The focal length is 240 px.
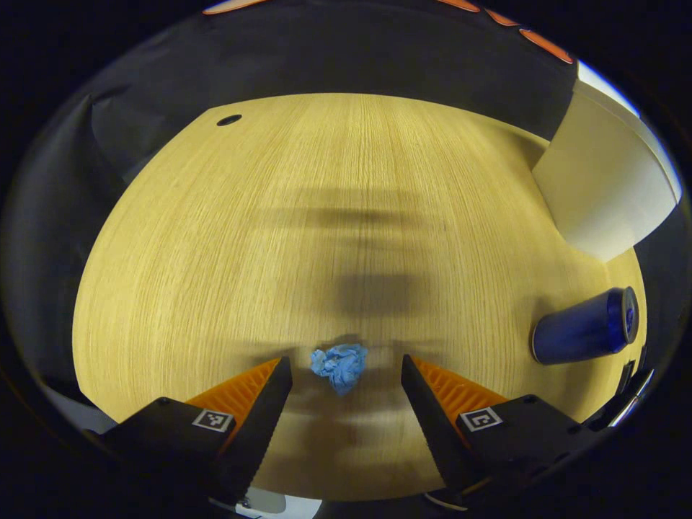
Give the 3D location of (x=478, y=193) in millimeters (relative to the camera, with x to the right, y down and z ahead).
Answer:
(165, -94, 244)

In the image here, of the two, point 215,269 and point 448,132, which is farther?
point 448,132

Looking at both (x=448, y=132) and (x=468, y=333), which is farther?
(x=448, y=132)

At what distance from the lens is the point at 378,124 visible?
0.32 meters

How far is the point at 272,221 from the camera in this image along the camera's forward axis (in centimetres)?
21.7

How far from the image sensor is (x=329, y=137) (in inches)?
11.57

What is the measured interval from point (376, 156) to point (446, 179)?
9.5 centimetres

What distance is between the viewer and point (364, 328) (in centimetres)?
16.9

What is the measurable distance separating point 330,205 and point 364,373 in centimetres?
17.7

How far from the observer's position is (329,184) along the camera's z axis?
241mm

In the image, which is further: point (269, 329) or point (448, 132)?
point (448, 132)

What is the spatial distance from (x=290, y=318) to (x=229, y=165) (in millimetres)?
249

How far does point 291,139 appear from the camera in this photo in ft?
0.96

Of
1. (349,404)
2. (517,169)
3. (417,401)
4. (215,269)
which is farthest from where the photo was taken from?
(517,169)

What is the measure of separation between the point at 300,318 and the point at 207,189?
0.716 ft

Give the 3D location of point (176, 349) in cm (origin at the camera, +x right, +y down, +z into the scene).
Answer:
(-15.2, 9.2, 15.2)

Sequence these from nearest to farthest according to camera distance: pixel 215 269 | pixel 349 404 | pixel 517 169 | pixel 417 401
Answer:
1. pixel 417 401
2. pixel 349 404
3. pixel 215 269
4. pixel 517 169

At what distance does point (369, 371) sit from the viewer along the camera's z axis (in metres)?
0.15

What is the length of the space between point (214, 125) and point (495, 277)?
56.0cm

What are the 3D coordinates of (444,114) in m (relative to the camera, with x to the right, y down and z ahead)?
(0.208, -0.348, 0.366)

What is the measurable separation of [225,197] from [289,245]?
4.62 inches

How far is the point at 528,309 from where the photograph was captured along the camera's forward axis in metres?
0.17

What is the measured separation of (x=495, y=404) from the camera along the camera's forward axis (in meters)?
0.07
